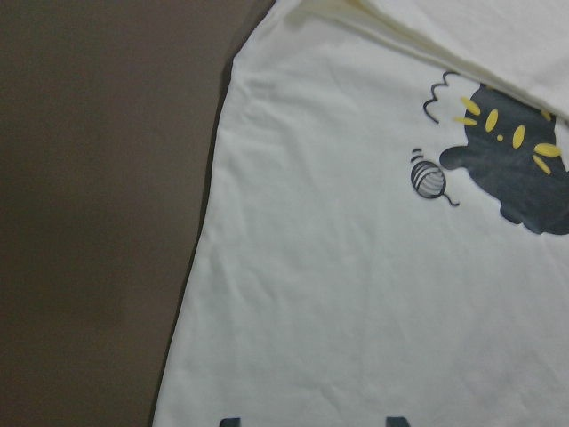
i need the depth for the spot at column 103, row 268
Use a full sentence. In camera coordinates, the spot at column 103, row 268 has a depth of 23.2 cm.
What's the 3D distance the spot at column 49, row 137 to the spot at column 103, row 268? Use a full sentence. A string stretched from the spot at column 49, row 137 to the spot at column 103, row 268 would measure 8.0 cm.
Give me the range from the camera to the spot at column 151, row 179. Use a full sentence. The camera sees the spot at column 151, row 179 at a depth of 24.7 cm.
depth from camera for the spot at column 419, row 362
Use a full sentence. The camera sees the spot at column 419, row 362 at a depth of 28.5 cm.
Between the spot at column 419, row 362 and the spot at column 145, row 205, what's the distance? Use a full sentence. The actual distance between the spot at column 419, row 362 and the spot at column 145, row 205 is close to 20.9 cm.
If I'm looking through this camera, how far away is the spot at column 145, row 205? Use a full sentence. The depth at the spot at column 145, row 205 is 24.4 cm.
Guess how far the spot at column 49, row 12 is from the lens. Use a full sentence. The spot at column 49, row 12 lies at roughly 24.2 cm from the camera.
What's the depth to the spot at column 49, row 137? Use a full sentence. The camera is separated from the spot at column 49, row 137 by 23.2 cm.
